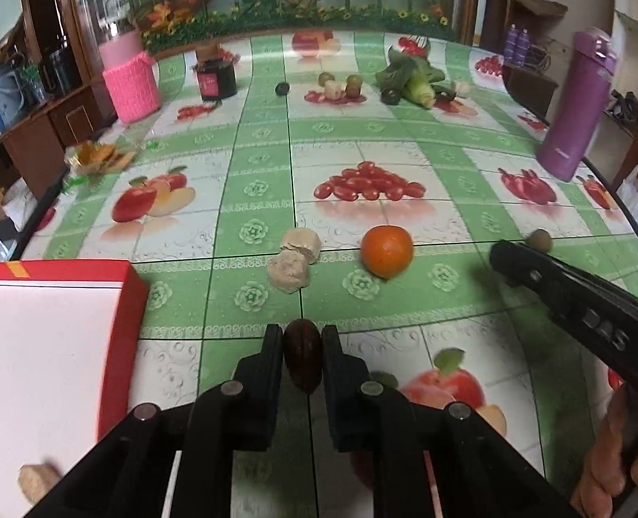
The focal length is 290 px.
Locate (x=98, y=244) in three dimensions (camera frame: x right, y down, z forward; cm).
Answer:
(-18.8, -1.2, 19.5)

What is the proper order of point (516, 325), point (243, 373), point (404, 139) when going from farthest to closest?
point (404, 139) > point (516, 325) > point (243, 373)

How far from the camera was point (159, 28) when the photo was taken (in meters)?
0.78

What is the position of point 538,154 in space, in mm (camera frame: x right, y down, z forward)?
(308, -143, 297)

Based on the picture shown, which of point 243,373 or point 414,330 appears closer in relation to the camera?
point 243,373

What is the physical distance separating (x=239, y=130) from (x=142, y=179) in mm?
122

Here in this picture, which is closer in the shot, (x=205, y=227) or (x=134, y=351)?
(x=134, y=351)

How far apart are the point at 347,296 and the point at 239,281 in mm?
68

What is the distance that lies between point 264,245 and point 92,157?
254 millimetres

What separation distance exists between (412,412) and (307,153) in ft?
0.81

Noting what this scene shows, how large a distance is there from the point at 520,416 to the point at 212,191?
0.923 feet

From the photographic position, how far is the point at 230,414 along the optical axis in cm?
6.4

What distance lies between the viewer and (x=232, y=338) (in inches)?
6.02

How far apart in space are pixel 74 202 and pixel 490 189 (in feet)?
1.45

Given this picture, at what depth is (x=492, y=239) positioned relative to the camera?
0.667 ft

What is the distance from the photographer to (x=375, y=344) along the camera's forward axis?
0.15m

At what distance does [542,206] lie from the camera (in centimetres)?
23.4

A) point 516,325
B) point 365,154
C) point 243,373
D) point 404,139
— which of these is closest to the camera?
point 243,373

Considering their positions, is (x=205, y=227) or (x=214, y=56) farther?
(x=214, y=56)

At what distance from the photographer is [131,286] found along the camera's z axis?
0.14 metres

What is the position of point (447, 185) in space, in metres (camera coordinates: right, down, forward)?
(0.119, -0.066, 0.241)

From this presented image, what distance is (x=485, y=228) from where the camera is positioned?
0.21 metres

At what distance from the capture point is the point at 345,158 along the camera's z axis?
25.9 centimetres
